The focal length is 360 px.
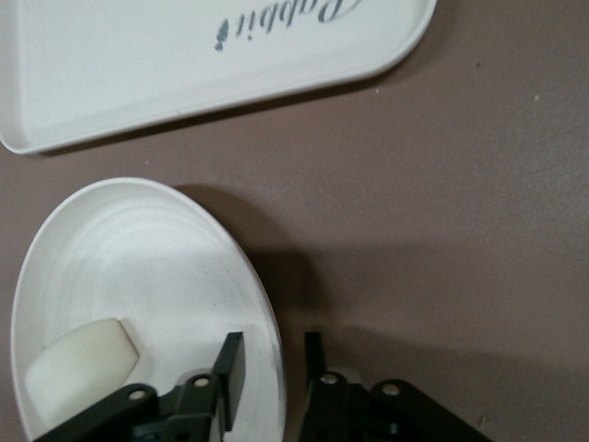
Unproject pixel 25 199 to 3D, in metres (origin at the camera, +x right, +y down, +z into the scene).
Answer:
(-0.208, -0.018, 0.270)

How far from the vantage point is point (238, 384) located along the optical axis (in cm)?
14.6

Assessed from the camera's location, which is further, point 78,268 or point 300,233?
point 78,268

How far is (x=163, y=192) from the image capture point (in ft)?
0.635

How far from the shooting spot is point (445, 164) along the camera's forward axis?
0.157 m

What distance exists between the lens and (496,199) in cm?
14.9

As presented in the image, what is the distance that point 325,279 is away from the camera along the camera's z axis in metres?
0.177

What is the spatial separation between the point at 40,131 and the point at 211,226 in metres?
0.180

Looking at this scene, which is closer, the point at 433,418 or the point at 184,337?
the point at 433,418

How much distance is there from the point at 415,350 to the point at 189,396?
3.98 inches

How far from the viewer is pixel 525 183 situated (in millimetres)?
145

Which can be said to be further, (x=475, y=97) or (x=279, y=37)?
(x=279, y=37)

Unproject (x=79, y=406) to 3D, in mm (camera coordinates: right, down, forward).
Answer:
(-114, 96, 185)

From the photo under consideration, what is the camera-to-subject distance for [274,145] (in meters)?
0.188

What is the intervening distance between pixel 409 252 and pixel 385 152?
4.8 cm

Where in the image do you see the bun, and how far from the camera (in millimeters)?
(79, 364), 190 millimeters

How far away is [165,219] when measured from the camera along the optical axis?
20.2 centimetres

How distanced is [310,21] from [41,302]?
234 millimetres
